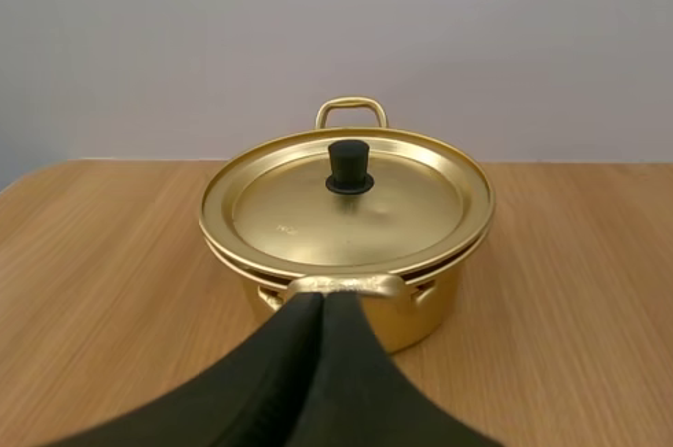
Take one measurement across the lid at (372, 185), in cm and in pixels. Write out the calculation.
Physical size ≈ 15.8 cm
Opposite edges: (205, 192), (486, 181)
Size in the image = √((486 − 205)² + (192 − 181)²) = 281 px
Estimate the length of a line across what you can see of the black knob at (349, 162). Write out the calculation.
Physical size ≈ 3.0 cm
Opposite edges: (349, 140), (349, 194)
Size in the image = 194 − 140 = 54 px
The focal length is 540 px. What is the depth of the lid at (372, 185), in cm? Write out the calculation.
Depth = focal length × physical size / size in the image = 540 × 15.8 / 281 = 30.4 cm
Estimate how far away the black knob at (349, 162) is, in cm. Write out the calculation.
Depth = focal length × physical size / size in the image = 540 × 3.0 / 54 = 30.0 cm
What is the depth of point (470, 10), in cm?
42.7
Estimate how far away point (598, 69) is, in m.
0.450
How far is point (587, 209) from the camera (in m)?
0.421
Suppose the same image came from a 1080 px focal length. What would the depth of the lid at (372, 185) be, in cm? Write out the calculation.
Depth = focal length × physical size / size in the image = 1080 × 15.8 / 281 = 60.7 cm
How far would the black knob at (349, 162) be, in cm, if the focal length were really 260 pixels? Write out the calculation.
Depth = focal length × physical size / size in the image = 260 × 3.0 / 54 = 14.4 cm
